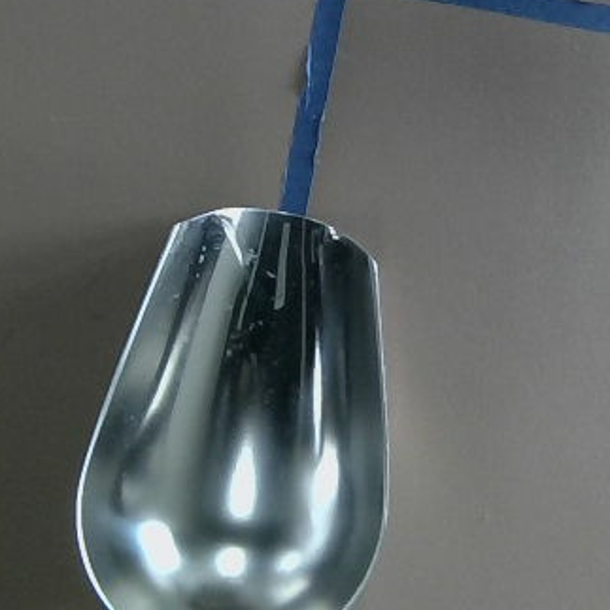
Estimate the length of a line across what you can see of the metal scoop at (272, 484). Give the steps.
Actual size ≈ 9.9 cm
Endpoints: (80, 484), (386, 484)
Size in pixels = 386 - 80 = 306 px
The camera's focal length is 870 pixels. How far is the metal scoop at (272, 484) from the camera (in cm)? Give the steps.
Distance = focal length × actual size / size in pixels = 870 × 9.9 / 306 = 28.1 cm
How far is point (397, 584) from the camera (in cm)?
32.3
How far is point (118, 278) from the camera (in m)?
0.316
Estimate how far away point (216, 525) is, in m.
0.288
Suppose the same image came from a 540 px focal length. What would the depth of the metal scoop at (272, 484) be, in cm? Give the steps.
Distance = focal length × actual size / size in pixels = 540 × 9.9 / 306 = 17.5 cm
